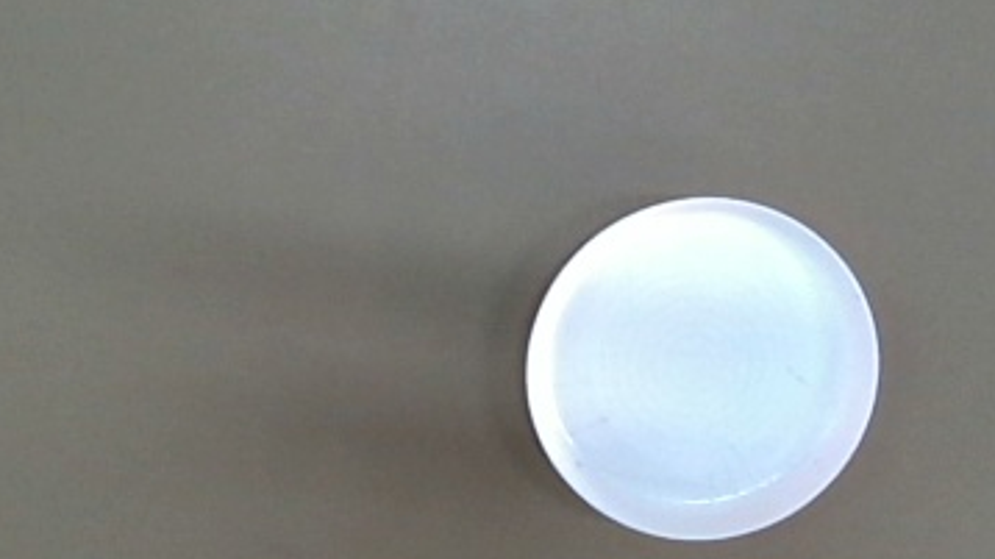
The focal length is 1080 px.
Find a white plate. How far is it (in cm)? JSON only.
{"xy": [704, 354], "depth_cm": 57.6}
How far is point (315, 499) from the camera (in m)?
0.597
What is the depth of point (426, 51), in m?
0.562
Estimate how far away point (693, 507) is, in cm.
58.4
